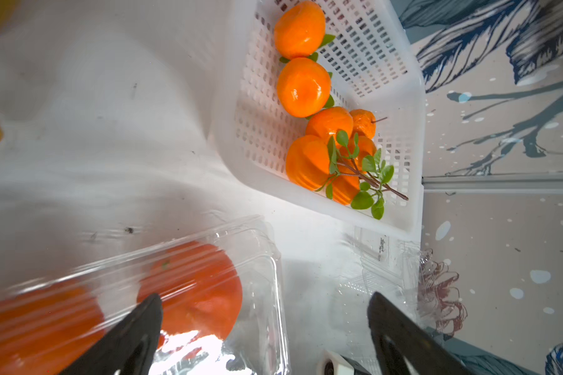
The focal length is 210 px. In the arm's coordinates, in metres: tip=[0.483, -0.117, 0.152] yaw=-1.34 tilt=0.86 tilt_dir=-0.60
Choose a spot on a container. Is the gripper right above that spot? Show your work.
Container: pixel (370, 60)
Where the gripper would land: (170, 249)
Offset right in the image ≈ 0.269 m
Offset up in the image ≈ 0.245 m
Image right, in the arm's axes = (cos(yaw), sin(yaw)) = (cos(-1.34), sin(-1.34)) = (0.229, -0.973)
Image up, in the arm's axes = (-sin(yaw), cos(yaw)) = (0.973, 0.229)
Move = offset right * image right + offset up * image up = 0.269 * (0.229, -0.973) + 0.245 * (0.973, 0.229) = (0.300, -0.206) m
New position = tip + move = (0.483, -0.117) + (0.300, -0.206) = (0.783, -0.323) m
Distance to move = sqrt(0.300^2 + (-0.206)^2) = 0.364 m
Lined up (within 0.02 m)? 0.364 >= 0.02, so no
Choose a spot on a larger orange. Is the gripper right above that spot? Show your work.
Larger orange: pixel (303, 87)
Where the gripper would land: (170, 249)
Offset right in the image ≈ 0.122 m
Offset up in the image ≈ 0.160 m
Image right, in the arm's axes = (cos(yaw), sin(yaw)) = (cos(-1.34), sin(-1.34)) = (0.229, -0.973)
Image up, in the arm's axes = (-sin(yaw), cos(yaw)) = (0.973, 0.229)
Move = offset right * image right + offset up * image up = 0.122 * (0.229, -0.973) + 0.160 * (0.973, 0.229) = (0.184, -0.082) m
New position = tip + move = (0.483, -0.117) + (0.184, -0.082) = (0.667, -0.199) m
Distance to move = sqrt(0.184^2 + (-0.082)^2) = 0.201 m
Lined up (within 0.02 m)? 0.201 >= 0.02, so no
